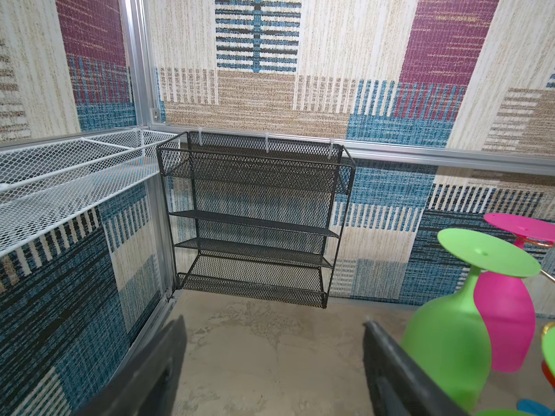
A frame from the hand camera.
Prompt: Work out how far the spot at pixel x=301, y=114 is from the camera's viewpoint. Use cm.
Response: 48.8 centimetres

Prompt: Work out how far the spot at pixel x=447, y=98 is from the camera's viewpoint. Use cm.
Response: 46.3 centimetres

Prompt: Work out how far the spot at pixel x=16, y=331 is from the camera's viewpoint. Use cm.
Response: 28.9 centimetres

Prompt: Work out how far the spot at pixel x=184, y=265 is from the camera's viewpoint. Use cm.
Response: 62.6 centimetres

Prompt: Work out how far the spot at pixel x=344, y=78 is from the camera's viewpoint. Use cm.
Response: 45.6 centimetres

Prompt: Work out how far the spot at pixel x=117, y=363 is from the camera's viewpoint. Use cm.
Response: 49.1 centimetres

